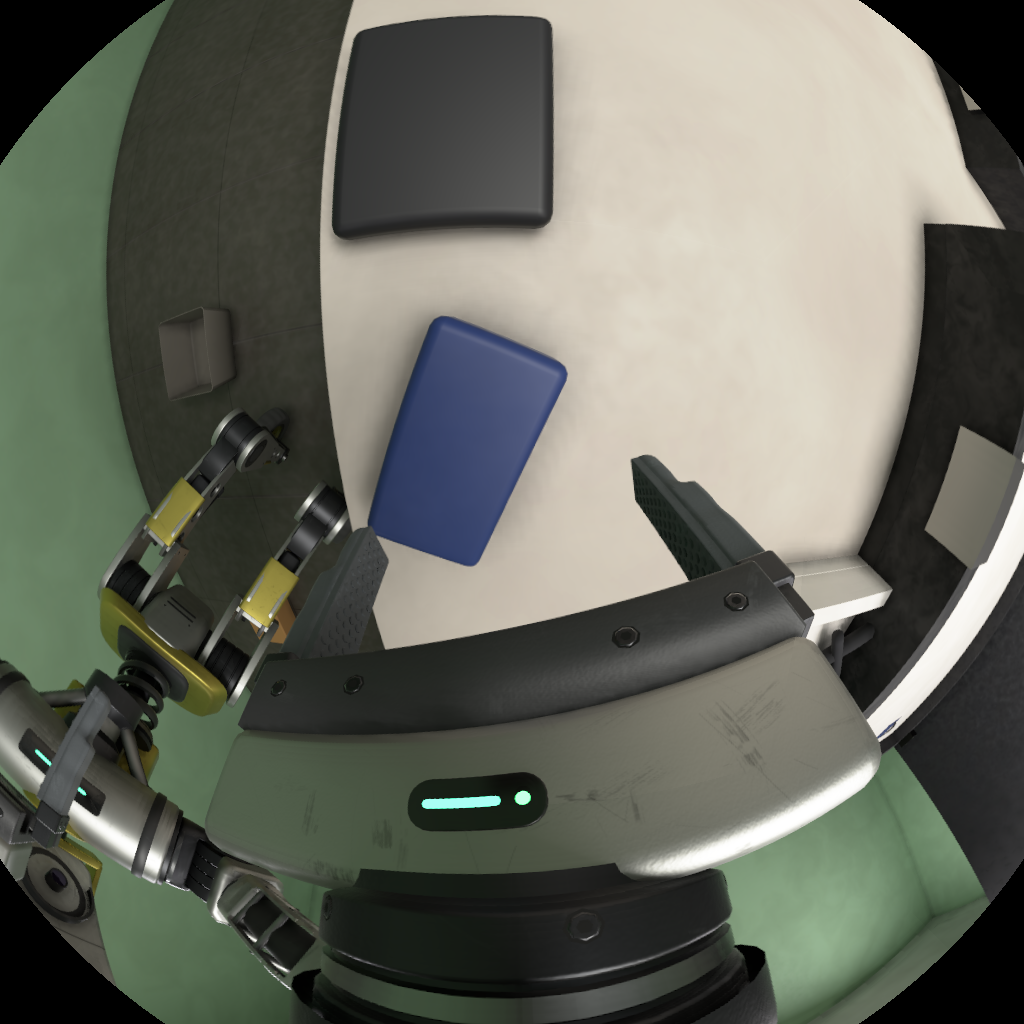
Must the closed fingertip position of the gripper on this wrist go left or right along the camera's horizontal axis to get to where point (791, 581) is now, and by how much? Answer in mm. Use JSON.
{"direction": "right", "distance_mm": 69}

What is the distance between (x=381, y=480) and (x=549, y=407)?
133 millimetres

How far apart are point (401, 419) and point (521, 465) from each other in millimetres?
90

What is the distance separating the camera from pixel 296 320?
0.866 meters

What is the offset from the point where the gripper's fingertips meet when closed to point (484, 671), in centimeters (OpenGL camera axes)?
(0.0, -2.6, 9.4)

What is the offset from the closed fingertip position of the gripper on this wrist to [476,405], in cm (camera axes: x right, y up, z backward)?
(-1.9, 7.1, -8.7)

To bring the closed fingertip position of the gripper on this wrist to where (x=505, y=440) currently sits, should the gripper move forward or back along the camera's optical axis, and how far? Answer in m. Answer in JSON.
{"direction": "forward", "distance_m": 0.100}

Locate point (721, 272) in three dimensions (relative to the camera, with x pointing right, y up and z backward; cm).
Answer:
(17.6, 20.1, -23.3)

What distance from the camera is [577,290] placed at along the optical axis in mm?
246

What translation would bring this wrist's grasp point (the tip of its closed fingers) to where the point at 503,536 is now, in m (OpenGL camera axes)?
(-0.004, -0.023, -0.197)

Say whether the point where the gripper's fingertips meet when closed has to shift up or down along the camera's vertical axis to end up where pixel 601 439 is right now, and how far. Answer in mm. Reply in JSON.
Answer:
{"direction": "up", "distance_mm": 62}

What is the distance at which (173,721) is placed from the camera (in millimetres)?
1057

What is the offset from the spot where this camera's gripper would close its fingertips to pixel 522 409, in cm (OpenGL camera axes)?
(1.1, 6.9, -9.0)

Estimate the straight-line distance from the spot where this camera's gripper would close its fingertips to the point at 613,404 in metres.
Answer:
0.187

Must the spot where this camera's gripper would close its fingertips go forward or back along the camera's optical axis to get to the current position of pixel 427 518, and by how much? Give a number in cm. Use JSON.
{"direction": "forward", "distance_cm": 12.7}

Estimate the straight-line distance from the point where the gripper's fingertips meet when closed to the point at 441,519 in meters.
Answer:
0.137

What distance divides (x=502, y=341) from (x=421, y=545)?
16.7 centimetres

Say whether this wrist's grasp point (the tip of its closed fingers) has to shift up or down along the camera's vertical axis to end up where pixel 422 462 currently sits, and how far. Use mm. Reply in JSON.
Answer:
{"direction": "up", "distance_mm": 35}

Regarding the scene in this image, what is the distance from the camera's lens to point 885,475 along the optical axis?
1.093 ft

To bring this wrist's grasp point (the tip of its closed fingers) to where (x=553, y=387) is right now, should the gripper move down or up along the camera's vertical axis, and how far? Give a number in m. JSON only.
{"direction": "up", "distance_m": 0.082}
